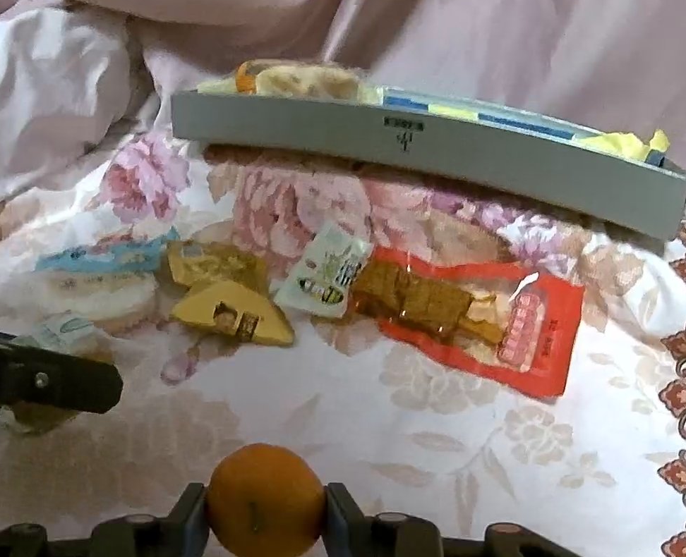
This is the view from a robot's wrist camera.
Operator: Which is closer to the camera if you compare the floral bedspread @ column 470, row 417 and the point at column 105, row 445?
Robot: Going with the point at column 105, row 445.
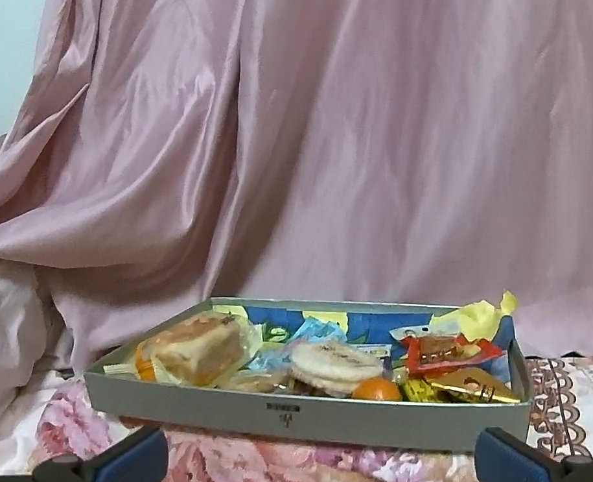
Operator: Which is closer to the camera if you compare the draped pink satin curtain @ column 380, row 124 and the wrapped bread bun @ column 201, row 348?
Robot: Going with the wrapped bread bun.
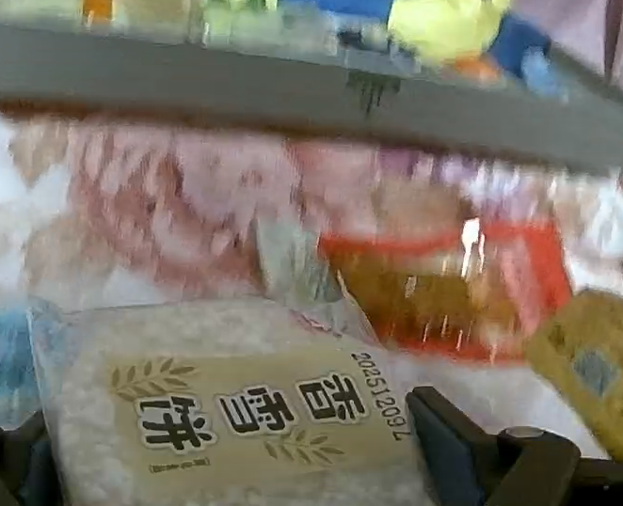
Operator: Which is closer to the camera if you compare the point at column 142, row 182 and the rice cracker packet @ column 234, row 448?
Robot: Going with the rice cracker packet @ column 234, row 448.
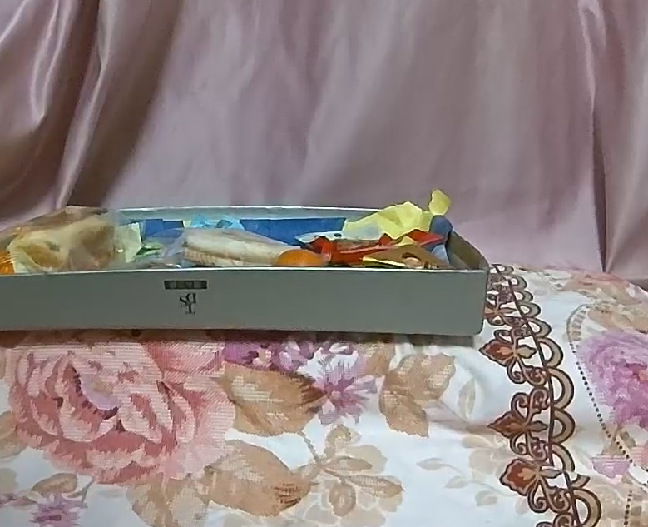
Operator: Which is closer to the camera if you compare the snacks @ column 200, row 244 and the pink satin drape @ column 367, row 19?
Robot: Going with the snacks.
